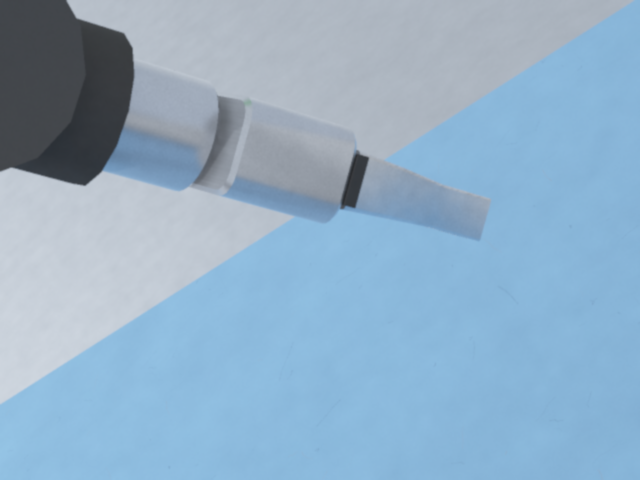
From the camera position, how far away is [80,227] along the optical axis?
3.52 metres

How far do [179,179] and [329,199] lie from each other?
0.06 m

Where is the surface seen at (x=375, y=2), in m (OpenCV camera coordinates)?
(0.100, -0.429, 3.409)

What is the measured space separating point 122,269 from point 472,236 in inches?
95.17

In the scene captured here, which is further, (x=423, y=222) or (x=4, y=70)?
(x=423, y=222)

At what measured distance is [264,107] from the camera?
2.517ft

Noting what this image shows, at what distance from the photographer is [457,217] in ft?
2.78

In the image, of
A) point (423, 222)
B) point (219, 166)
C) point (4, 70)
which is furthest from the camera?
point (423, 222)

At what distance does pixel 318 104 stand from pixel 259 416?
7.123 ft

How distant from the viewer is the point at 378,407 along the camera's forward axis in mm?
1004

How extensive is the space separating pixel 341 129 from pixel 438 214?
0.08m

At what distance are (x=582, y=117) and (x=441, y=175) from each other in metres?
0.10

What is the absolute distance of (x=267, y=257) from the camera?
4.036ft

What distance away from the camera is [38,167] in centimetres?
75.3

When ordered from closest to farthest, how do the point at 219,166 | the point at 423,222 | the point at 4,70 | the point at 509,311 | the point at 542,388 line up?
the point at 4,70
the point at 219,166
the point at 423,222
the point at 542,388
the point at 509,311

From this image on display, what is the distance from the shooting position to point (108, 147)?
2.456 ft

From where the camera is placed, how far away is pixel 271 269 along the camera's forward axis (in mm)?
1213

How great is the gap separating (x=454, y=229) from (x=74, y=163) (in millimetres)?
188

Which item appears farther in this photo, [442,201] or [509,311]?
[509,311]

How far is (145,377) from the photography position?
1213mm

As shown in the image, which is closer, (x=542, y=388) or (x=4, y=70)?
(x=4, y=70)

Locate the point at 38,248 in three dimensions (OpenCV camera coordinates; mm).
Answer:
(-534, 16, 3579)

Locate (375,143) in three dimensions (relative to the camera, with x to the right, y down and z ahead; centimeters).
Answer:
(8.7, -15.1, 295.8)
